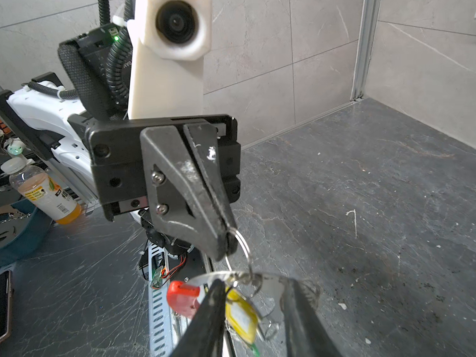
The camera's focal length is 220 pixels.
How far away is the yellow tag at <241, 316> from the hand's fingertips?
1.3 cm
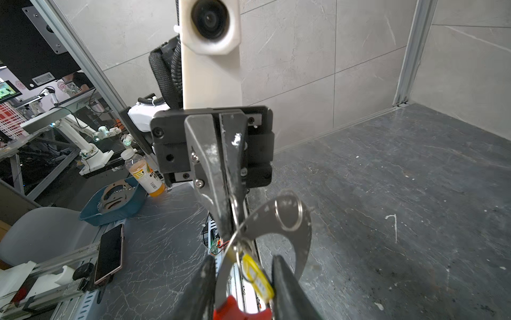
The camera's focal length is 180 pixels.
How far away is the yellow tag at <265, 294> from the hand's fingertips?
2.3 cm
